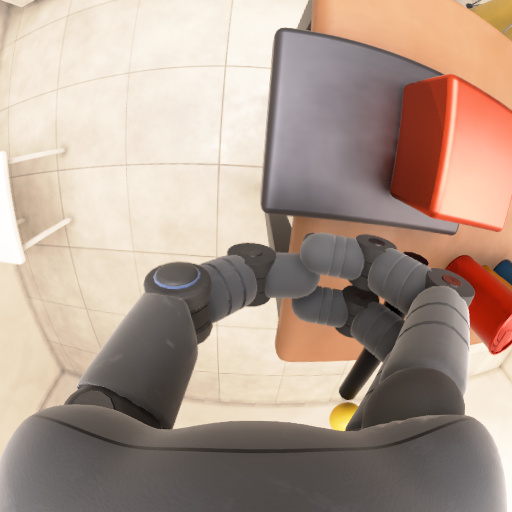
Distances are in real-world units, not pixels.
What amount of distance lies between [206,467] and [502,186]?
17.3cm

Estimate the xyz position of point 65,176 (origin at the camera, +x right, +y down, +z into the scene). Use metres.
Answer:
(-0.851, -0.355, 0.885)

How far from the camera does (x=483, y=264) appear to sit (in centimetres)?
20.3

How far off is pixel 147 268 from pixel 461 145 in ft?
3.820

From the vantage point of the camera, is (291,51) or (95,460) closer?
(95,460)

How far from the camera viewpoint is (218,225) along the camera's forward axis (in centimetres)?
100.3

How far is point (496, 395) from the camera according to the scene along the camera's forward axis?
4.403 ft

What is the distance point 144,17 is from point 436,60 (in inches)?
42.46

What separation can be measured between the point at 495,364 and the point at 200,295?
120.71 inches

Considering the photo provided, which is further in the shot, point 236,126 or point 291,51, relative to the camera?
point 236,126

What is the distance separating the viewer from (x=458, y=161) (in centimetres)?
8.9

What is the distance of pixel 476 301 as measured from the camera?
0.515ft

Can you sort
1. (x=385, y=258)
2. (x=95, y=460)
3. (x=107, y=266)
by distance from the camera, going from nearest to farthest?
(x=95, y=460)
(x=385, y=258)
(x=107, y=266)

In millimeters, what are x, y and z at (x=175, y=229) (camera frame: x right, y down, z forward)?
(-329, -108, 1008)

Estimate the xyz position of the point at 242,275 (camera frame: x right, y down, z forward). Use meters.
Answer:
(-0.006, 0.008, 0.110)

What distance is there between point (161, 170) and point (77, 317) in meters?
1.031

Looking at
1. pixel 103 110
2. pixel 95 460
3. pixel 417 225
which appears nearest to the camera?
pixel 95 460

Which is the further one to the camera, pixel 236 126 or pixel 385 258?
pixel 236 126

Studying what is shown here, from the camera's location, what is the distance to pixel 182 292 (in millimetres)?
87

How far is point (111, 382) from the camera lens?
0.159 ft

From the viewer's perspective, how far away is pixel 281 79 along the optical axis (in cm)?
11.9

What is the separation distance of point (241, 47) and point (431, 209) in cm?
95.0

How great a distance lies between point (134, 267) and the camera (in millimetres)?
1083
